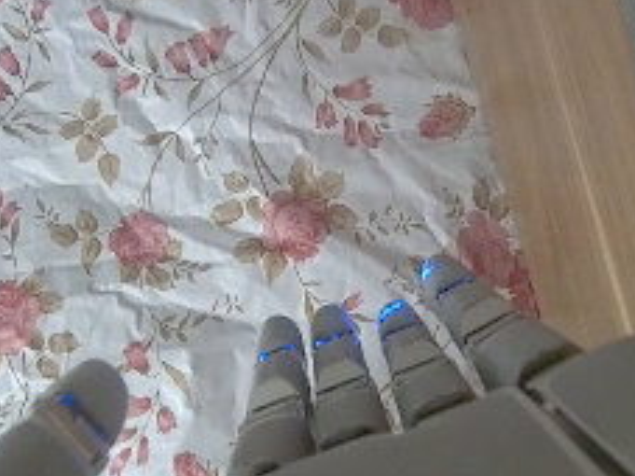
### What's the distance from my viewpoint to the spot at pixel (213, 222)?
approx. 493mm

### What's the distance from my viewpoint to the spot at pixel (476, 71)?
approx. 488mm

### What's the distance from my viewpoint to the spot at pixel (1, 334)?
approx. 482mm

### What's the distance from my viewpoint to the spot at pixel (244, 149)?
approx. 498mm

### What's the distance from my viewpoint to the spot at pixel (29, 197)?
approx. 509mm

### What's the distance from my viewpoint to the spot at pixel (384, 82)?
approx. 504mm

